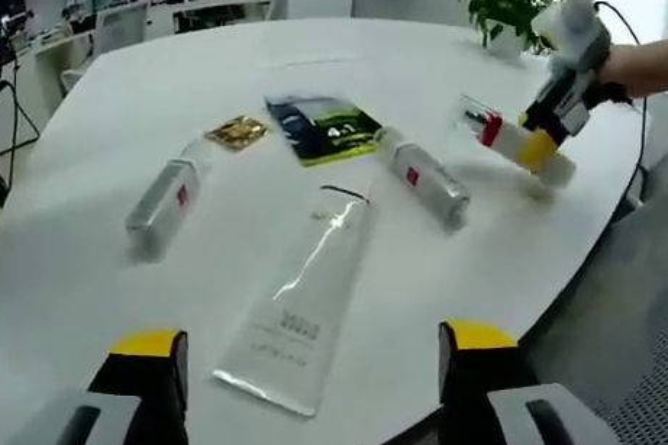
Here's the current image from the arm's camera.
[request] what's the camera-frame offset from the white tube at (276,360) to the bottle at (441,193) (left/right, up/down, forward/back)?
(A) right 13.3 cm / up 9.7 cm / forward 9.1 cm
(B) right 13.3 cm / down 9.7 cm / forward 9.1 cm
(C) left 13.3 cm / down 9.7 cm / forward 9.1 cm
(D) left 13.3 cm / up 9.7 cm / forward 9.1 cm
[reply] (A)
[request] Is the bottle over 1.7 cm across?
(A) No
(B) Yes
[reply] (B)
